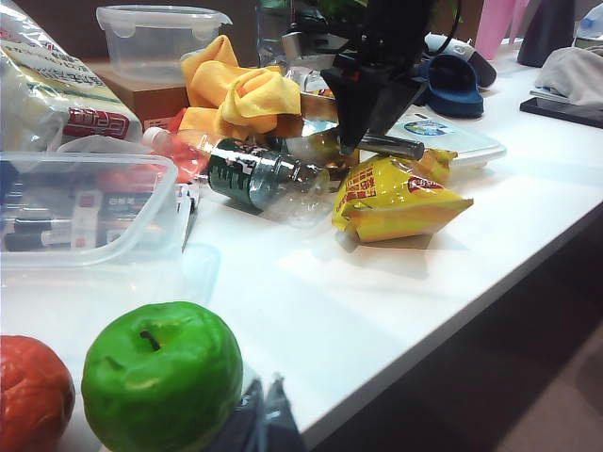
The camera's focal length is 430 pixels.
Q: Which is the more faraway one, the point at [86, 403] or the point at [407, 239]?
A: the point at [407, 239]
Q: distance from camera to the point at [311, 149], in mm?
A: Depth: 471 mm.
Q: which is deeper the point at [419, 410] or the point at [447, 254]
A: The point at [419, 410], by depth.
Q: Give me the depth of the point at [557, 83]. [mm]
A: 859 mm.
